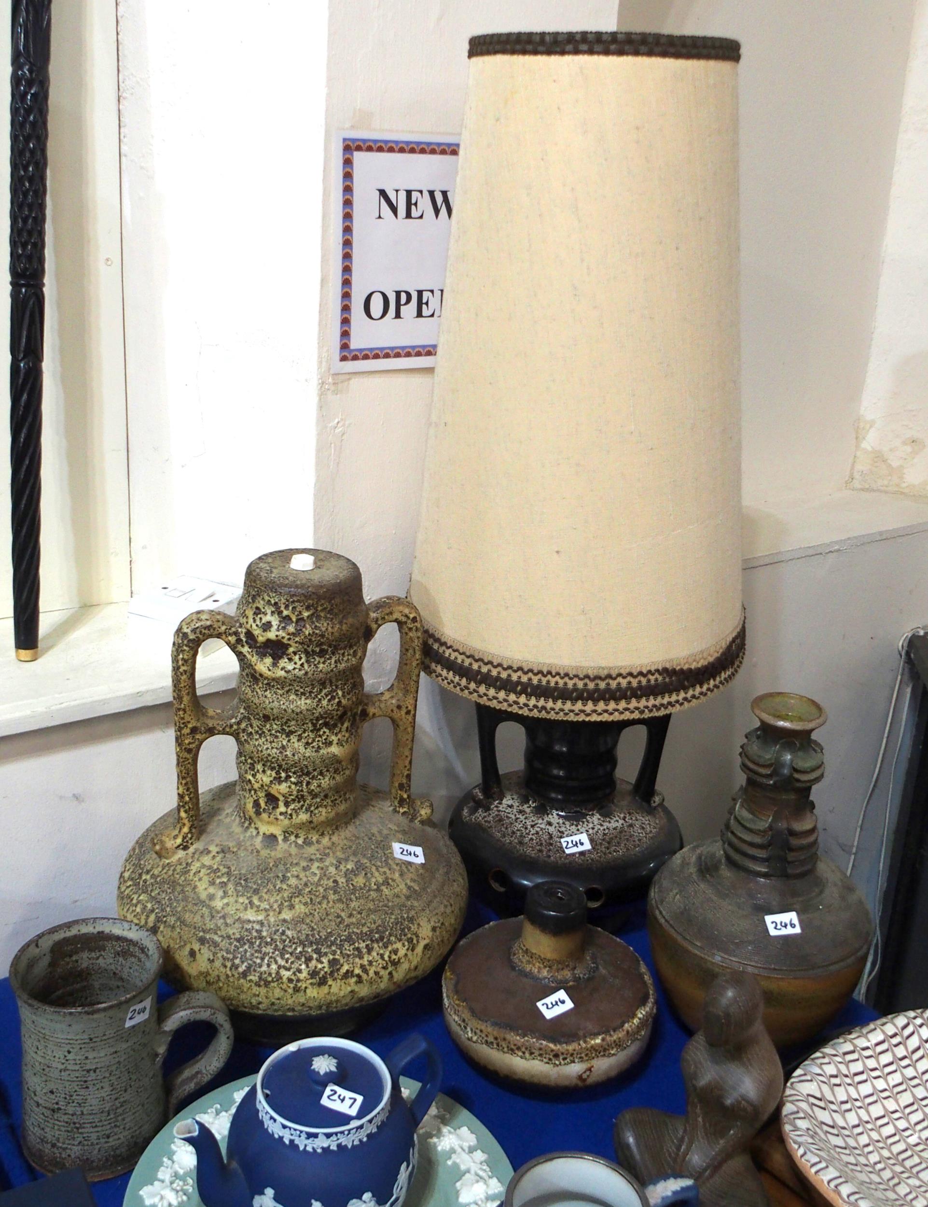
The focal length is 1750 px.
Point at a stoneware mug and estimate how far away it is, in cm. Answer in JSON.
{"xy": [102, 1045], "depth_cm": 100.8}
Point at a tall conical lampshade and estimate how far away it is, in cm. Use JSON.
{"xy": [590, 383], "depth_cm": 110.0}
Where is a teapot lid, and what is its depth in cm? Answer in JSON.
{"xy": [324, 1084], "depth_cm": 97.6}
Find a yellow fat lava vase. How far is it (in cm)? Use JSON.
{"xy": [296, 817], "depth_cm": 112.1}
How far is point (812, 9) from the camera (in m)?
1.63
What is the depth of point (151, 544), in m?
1.36
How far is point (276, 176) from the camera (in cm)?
120.3
